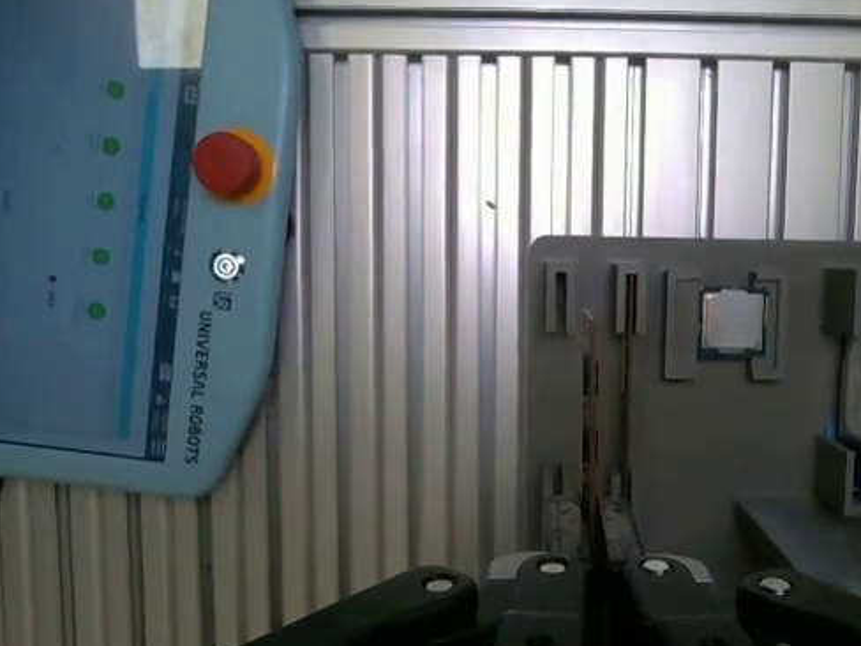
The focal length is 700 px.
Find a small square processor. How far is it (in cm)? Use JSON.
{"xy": [733, 320], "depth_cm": 36.8}
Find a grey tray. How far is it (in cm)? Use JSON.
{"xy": [643, 477], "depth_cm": 38.4}
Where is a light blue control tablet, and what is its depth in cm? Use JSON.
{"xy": [113, 193], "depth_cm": 34.6}
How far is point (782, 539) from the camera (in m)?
0.334
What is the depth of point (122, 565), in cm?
39.2
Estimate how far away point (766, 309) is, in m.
0.369
